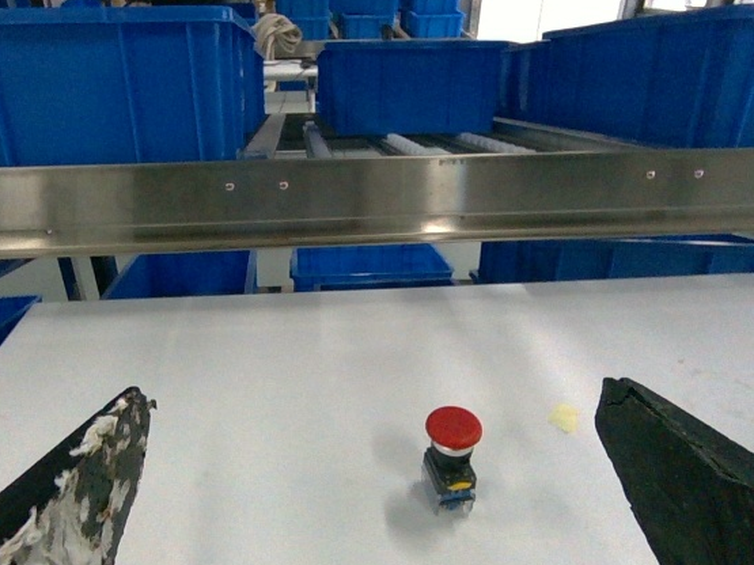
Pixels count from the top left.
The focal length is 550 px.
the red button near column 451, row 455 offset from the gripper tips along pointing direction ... 7.0 in
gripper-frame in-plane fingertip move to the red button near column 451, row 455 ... right 2.8 in; down 8.4 in
